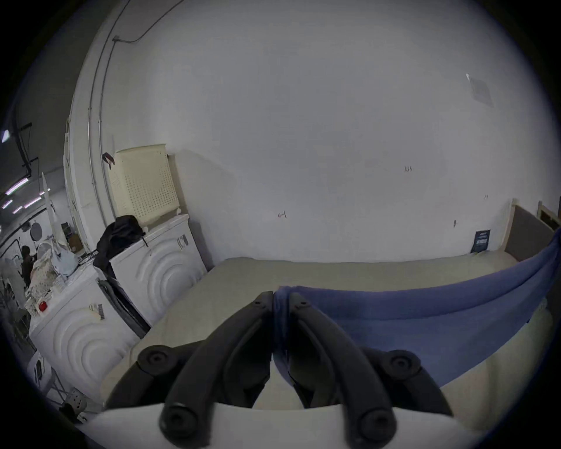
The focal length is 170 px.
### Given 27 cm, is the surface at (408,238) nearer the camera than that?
no

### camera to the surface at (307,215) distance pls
80.9 cm

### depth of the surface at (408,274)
59.5 cm

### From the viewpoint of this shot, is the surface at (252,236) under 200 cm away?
yes

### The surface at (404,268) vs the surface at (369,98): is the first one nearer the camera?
no

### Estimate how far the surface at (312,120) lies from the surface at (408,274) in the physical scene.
82.2 cm

